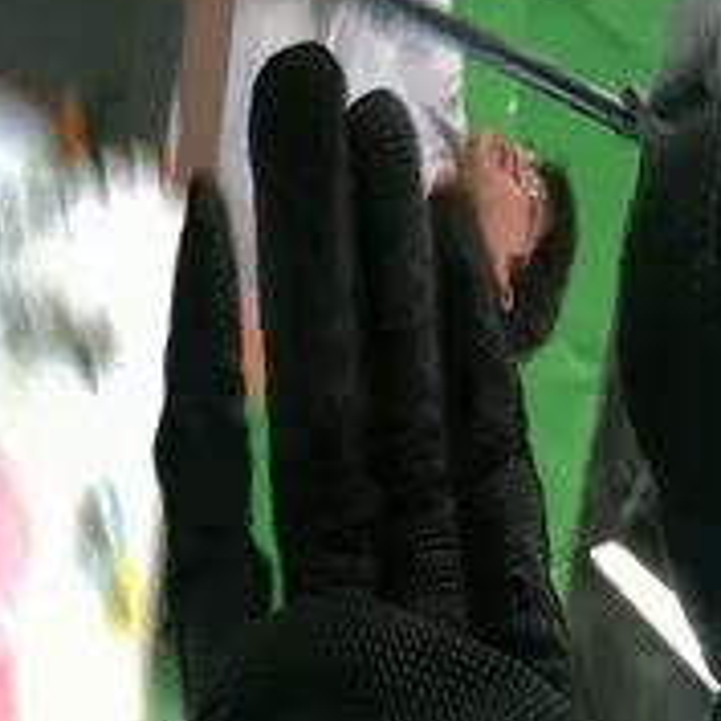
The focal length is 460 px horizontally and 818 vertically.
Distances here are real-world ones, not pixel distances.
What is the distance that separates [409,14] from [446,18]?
0.039 m

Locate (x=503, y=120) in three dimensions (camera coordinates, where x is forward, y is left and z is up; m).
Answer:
(1.420, -0.442, 0.417)

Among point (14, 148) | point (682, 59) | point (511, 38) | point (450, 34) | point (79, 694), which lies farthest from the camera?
point (682, 59)

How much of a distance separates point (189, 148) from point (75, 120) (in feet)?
0.528

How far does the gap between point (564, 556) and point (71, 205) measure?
163.6cm

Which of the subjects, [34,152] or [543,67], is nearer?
[34,152]

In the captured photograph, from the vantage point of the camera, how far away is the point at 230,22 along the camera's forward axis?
0.466 metres

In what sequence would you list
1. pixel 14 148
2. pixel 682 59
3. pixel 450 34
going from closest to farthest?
1. pixel 14 148
2. pixel 450 34
3. pixel 682 59

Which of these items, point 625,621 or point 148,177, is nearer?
point 148,177

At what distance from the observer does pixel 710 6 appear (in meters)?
2.300

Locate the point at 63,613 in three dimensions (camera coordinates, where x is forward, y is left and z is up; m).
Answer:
(0.278, 0.178, -0.085)

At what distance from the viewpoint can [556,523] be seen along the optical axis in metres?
1.547

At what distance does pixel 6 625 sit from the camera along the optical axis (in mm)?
228

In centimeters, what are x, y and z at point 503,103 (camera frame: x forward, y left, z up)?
(141.5, -44.0, 44.4)

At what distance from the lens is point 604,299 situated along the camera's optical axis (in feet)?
4.911

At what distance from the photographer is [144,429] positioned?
368 mm

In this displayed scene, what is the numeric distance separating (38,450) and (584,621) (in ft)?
10.086

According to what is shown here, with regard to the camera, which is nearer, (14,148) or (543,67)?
(14,148)

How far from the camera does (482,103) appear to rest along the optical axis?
1409 millimetres

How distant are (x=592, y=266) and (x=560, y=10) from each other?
46.3 cm

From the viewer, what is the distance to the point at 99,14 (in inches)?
9.72

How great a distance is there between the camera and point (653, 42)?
54.65 inches

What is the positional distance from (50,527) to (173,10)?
208mm
